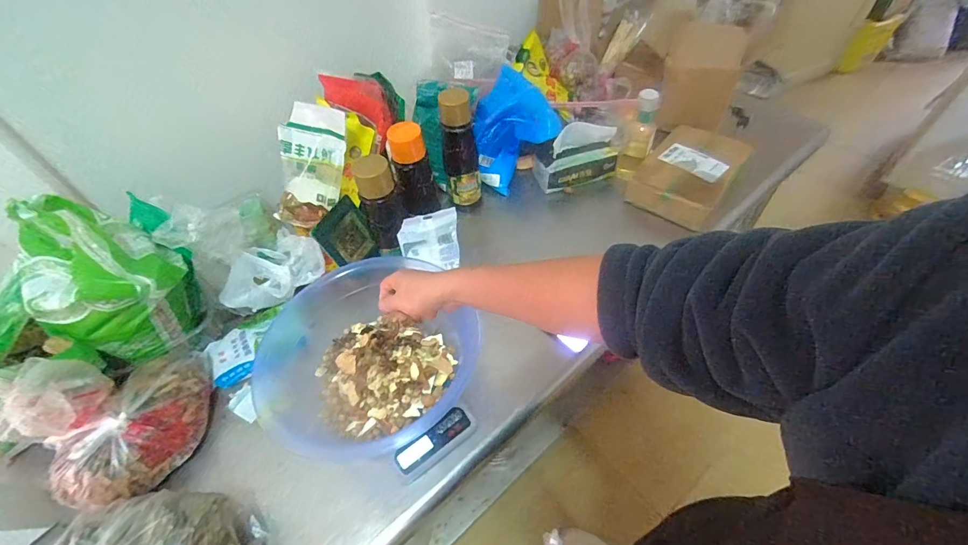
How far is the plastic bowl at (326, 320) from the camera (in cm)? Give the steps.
Endpoints: (253, 361), (477, 361)
True size ≈ 33.8 cm
Size in pixels = 477 - 253 = 224 px
Focal length ≈ 420 px
Depth = focal length · true size / size in pixels = 420 · 33.8 / 224 = 63.4 cm
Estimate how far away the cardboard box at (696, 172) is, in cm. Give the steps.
Endpoints: (713, 131), (659, 217)
True size ≈ 20.9 cm
Size in pixels = √((713 - 659)² + (217 - 131)²) = 102 px
Depth = focal length · true size / size in pixels = 420 · 20.9 / 102 = 86.1 cm
